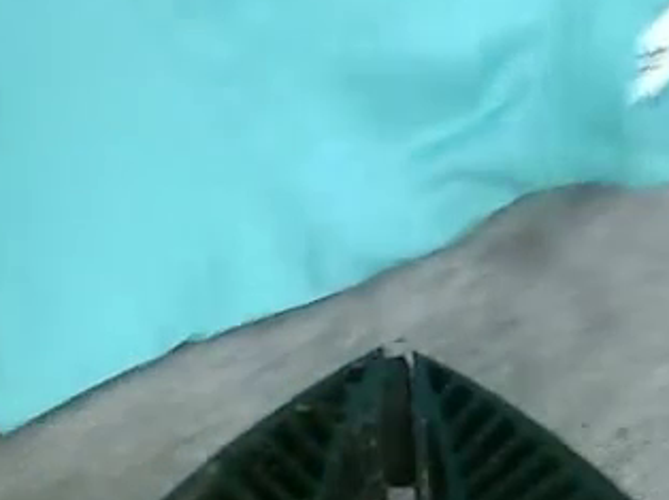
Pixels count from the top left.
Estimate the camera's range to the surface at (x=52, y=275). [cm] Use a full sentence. The surface at (x=52, y=275) appears at a camera distance of 20 centimeters.
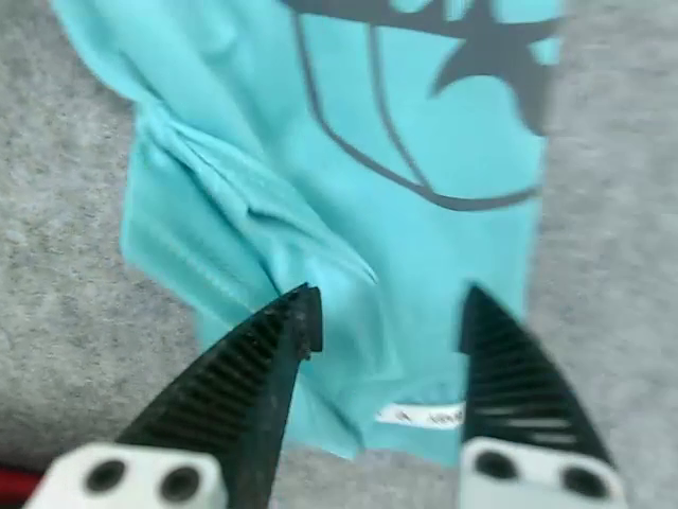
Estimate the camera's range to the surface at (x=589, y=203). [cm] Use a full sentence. The surface at (x=589, y=203) appears at a camera distance of 18 centimeters.
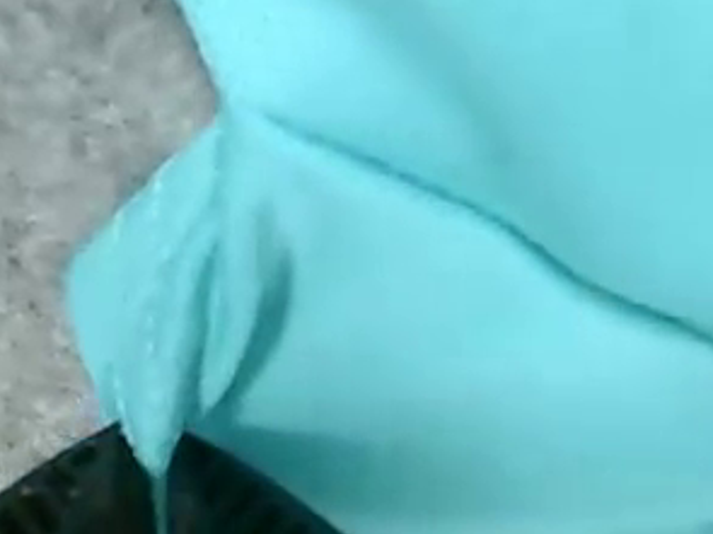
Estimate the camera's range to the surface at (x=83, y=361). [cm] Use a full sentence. The surface at (x=83, y=361) appears at a camera distance of 13 centimeters.
